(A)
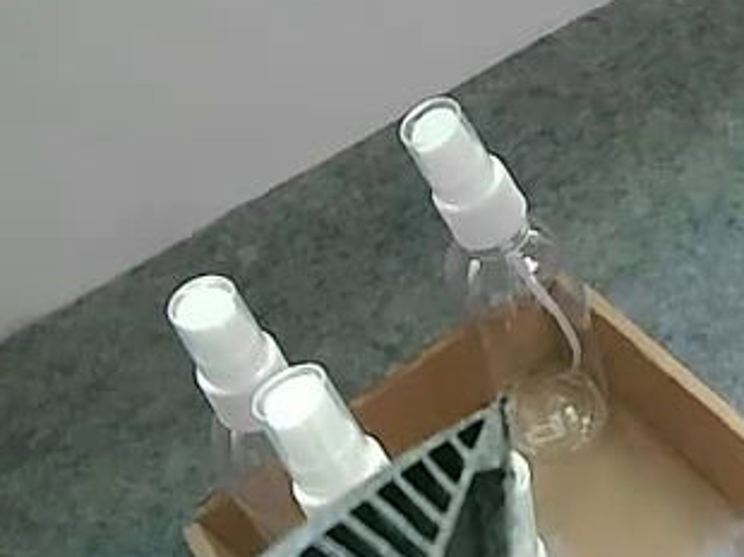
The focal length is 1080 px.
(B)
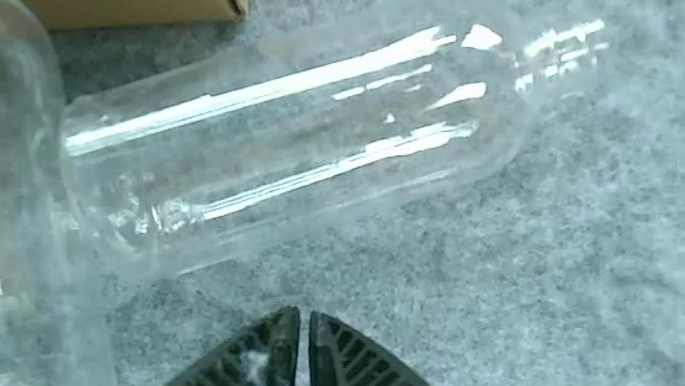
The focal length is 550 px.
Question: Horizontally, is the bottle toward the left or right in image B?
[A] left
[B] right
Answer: [A] left

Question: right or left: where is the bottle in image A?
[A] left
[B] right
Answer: [B] right

